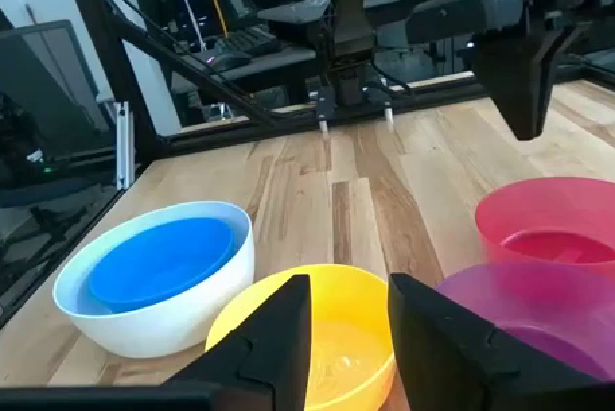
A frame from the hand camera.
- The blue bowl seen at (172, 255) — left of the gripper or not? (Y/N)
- Y
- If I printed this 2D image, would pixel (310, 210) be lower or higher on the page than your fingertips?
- Pixel (310, 210) is higher in the 2D image.
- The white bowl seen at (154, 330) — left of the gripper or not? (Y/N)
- Y
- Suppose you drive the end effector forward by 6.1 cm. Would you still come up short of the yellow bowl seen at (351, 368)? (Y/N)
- Y
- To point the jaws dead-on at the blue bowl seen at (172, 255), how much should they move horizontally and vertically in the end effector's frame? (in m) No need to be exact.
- You'd move 0.14 m left and 0.12 m down.
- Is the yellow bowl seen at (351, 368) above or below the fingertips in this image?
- The yellow bowl seen at (351, 368) appears below the fingertips in the image.
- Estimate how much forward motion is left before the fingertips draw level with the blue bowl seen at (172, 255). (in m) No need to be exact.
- 0.27 m ahead.
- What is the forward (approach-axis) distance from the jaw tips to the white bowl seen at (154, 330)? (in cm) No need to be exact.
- 16 cm along the approach axis.
